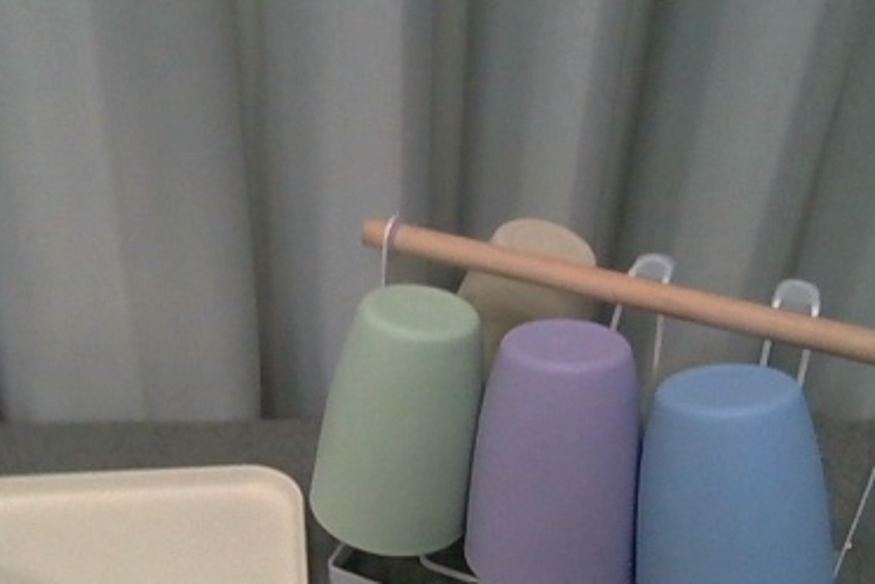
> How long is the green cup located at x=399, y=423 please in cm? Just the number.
12.3
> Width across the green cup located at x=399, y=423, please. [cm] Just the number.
6.8
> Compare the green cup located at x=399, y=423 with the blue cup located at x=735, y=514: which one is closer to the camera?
blue cup
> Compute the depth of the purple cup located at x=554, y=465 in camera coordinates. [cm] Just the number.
36.6
